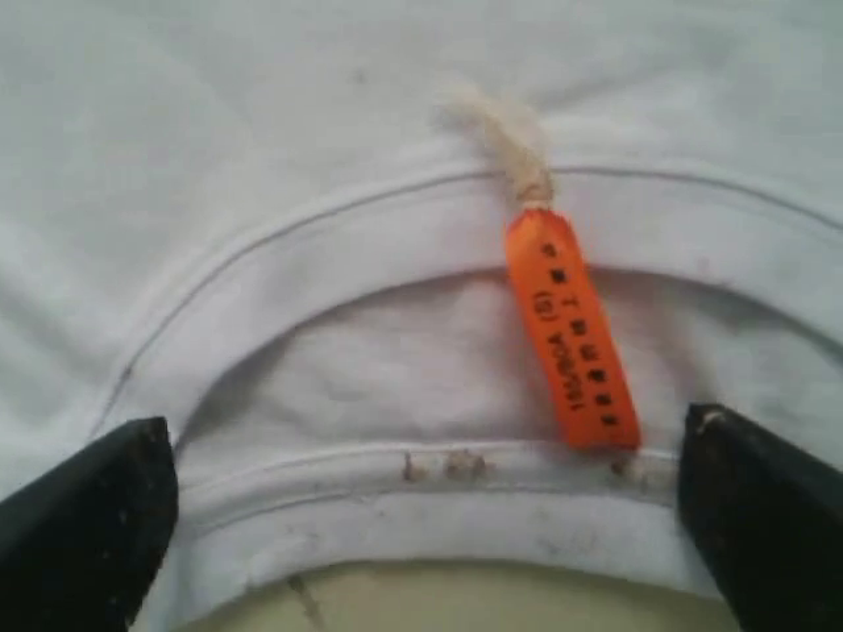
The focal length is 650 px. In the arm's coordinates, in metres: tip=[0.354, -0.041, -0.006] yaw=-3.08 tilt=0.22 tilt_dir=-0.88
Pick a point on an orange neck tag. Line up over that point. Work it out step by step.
Orange neck tag: pixel (571, 329)
Where the gripper would land: (430, 450)
Error right in the picture ~ 0.025 m
Error up in the picture ~ 0.026 m
Picture right, in the arm's axes = (cos(yaw), sin(yaw)) = (cos(-3.08), sin(-3.08)) = (-0.998, -0.062)
Picture up, in the arm's axes = (-sin(yaw), cos(yaw)) = (0.062, -0.998)
Move = error right * picture right + error up * picture up = 0.025 * (-0.998, -0.062) + 0.026 * (0.062, -0.998) = (-0.023, -0.027) m
Target = tip + move = (0.354, -0.041) + (-0.023, -0.027) = (0.331, -0.068) m
Distance to move = sqrt((-0.023)**2 + (-0.027)**2) = 0.035 m
Lined up already (within 0.02 m)? 0.035 >= 0.02, so no
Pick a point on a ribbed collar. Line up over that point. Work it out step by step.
Ribbed collar: pixel (395, 514)
Where the gripper would land: (430, 450)
Error right in the picture ~ -0.006 m
Error up in the picture ~ -0.014 m
Picture right, in the arm's axes = (cos(yaw), sin(yaw)) = (cos(-3.08), sin(-3.08)) = (-0.998, -0.062)
Picture up, in the arm's axes = (-sin(yaw), cos(yaw)) = (0.062, -0.998)
Move = error right * picture right + error up * picture up = -0.006 * (-0.998, -0.062) + (-0.014) * (0.062, -0.998) = (0.005, 0.014) m
Target = tip + move = (0.354, -0.041) + (0.005, 0.014) = (0.359, -0.027) m
Distance to move = sqrt(0.005**2 + 0.014**2) = 0.015 m
Lined up already (within 0.02 m)? 0.015 < 0.02, so yes
